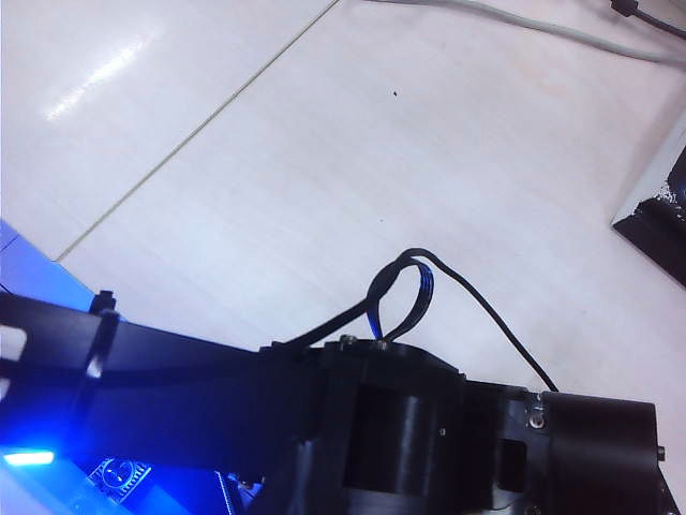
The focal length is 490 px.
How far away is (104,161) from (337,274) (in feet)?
0.65

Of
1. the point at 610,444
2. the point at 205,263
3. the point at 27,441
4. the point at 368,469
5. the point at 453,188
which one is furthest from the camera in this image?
the point at 453,188

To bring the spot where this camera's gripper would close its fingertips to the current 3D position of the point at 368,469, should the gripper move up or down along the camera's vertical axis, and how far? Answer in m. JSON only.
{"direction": "down", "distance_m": 0.025}

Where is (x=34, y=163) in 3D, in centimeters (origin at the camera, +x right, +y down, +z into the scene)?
(-23.6, -6.9, 36.8)

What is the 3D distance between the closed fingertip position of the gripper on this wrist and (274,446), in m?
0.04

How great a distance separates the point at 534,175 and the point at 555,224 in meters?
0.05

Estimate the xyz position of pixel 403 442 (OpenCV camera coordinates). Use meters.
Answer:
(0.016, 0.055, 0.145)

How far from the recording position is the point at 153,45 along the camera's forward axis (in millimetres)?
410

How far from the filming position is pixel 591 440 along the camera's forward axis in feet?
0.58

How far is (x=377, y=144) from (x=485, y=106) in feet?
0.37

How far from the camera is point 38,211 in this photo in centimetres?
36.0

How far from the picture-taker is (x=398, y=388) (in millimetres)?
149

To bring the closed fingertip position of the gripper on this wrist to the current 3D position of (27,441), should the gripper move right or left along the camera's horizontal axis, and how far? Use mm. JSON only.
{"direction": "left", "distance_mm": 59}

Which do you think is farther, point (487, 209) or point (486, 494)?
point (487, 209)

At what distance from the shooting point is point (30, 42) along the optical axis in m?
0.39

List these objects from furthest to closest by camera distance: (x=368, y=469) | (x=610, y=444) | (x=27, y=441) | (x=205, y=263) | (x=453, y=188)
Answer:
(x=453, y=188)
(x=205, y=263)
(x=610, y=444)
(x=368, y=469)
(x=27, y=441)

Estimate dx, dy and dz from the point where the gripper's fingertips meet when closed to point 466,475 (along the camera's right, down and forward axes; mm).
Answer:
(53, 45, 87)

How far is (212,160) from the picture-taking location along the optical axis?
393 millimetres

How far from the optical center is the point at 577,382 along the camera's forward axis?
0.40 metres

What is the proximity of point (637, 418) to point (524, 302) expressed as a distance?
23.6 cm

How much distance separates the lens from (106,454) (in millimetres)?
108

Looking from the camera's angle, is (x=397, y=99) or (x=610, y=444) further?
(x=397, y=99)

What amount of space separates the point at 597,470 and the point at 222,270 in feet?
0.92

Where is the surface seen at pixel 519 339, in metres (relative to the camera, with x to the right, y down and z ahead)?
(0.139, 0.068, 0.399)

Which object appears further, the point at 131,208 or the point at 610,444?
the point at 131,208

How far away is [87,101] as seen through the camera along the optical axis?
38.8 centimetres

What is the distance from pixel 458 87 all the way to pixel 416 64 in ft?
0.14
